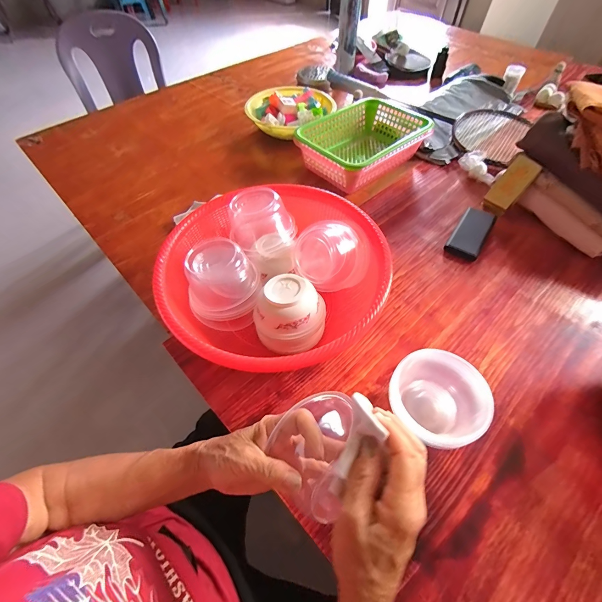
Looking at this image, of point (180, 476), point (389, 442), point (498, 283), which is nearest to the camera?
point (389, 442)

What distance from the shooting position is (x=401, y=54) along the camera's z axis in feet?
3.725

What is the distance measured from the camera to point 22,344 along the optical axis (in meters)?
1.329

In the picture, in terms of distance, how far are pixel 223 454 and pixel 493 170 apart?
0.886m

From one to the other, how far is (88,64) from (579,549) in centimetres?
187.1

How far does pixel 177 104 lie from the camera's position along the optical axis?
103.0cm

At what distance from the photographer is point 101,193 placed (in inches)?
28.68

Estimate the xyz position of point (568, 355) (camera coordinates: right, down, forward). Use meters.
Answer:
(0.425, 0.086, 0.485)

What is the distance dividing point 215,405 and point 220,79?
124.7 cm

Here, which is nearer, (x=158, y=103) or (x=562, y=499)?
(x=562, y=499)

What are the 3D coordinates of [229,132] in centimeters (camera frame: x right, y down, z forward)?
(-21.7, -51.3, 93.0)

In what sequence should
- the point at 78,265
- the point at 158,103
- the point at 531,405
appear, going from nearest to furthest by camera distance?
the point at 531,405 < the point at 158,103 < the point at 78,265

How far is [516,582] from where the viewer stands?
340 mm

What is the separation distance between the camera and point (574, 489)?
38.7 cm

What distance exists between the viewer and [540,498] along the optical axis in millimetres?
383

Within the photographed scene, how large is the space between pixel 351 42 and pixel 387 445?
1294 mm

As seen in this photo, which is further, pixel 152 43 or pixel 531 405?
pixel 152 43

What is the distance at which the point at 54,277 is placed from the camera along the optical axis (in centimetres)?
131.2

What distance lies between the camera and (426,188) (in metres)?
0.742

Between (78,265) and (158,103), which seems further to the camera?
(78,265)

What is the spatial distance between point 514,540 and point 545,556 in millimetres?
34

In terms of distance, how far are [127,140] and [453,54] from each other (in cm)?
139.3

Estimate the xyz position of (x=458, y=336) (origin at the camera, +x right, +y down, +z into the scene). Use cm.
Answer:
(26.4, 5.9, 51.1)
